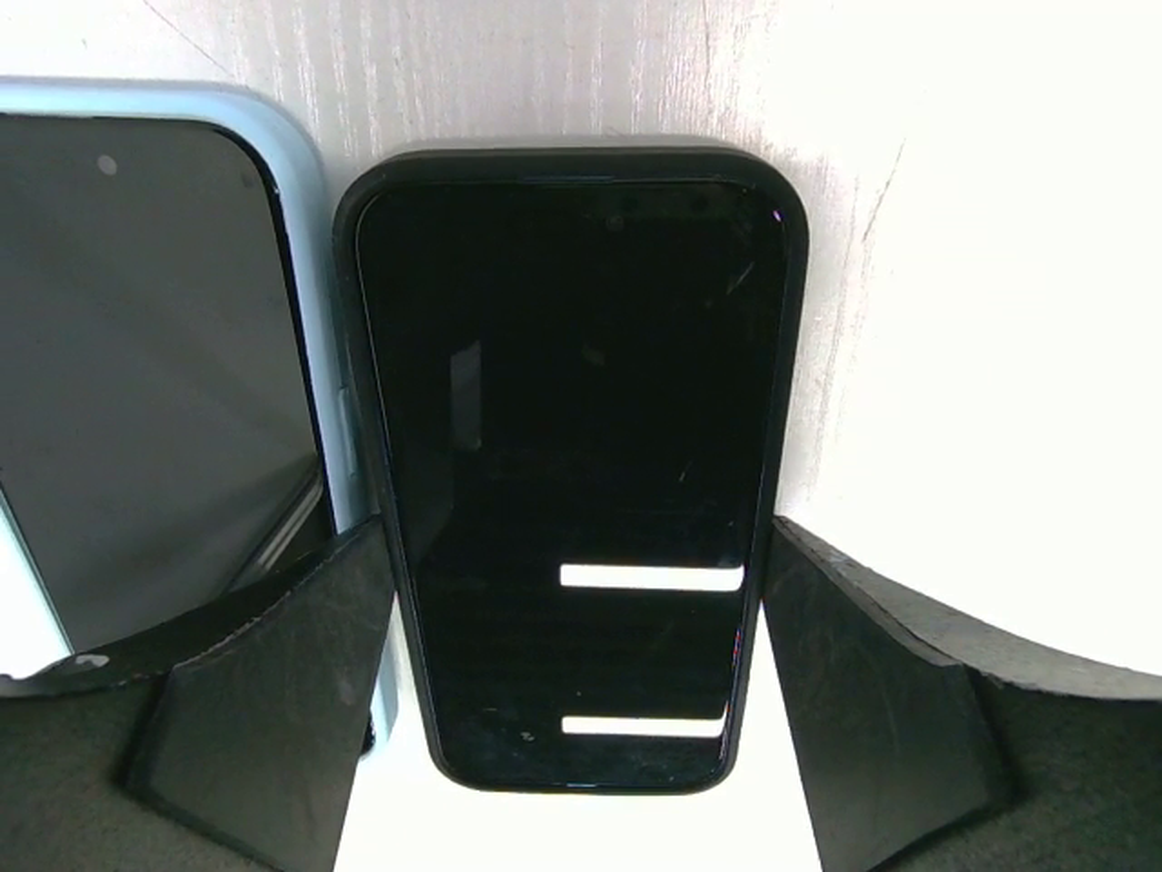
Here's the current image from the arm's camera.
Width of the phone @ (578, 317) please.
73 millimetres

What distance separates the phone @ (578, 317) from the camera?
113 millimetres

